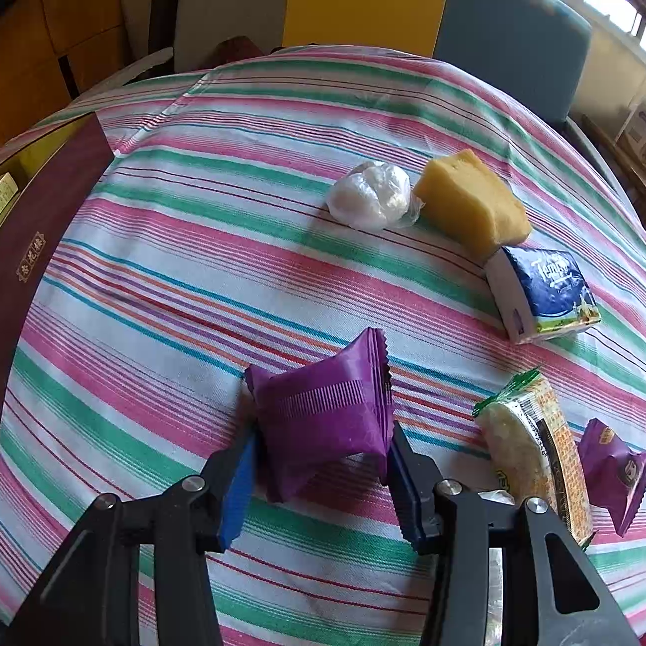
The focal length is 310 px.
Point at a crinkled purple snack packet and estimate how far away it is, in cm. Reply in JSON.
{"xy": [324, 411], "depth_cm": 9.5}
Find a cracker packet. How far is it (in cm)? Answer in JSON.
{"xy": [523, 425], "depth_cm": 10.0}
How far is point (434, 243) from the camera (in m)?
0.167
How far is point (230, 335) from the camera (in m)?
0.135
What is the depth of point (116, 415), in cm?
11.5
